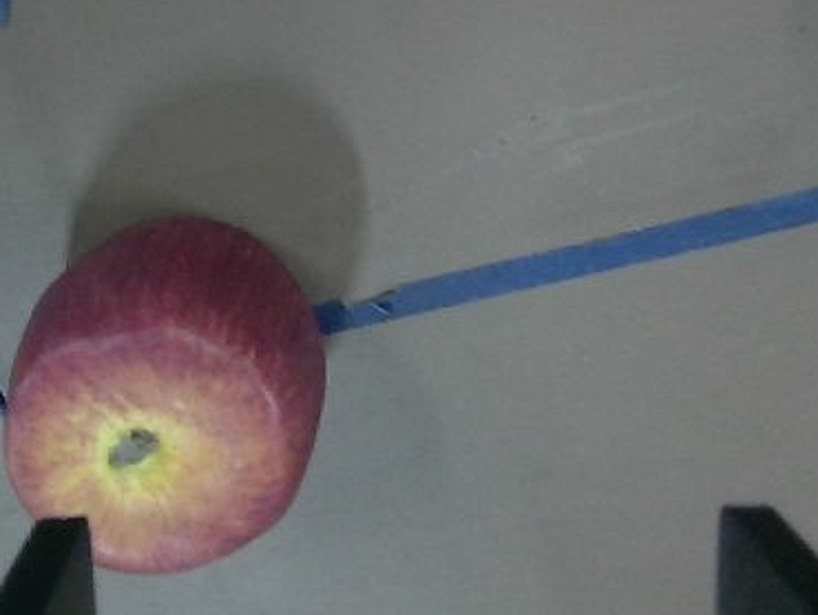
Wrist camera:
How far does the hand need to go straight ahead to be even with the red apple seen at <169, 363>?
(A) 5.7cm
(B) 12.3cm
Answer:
(A) 5.7cm
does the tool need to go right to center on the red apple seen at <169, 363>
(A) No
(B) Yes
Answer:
(A) No
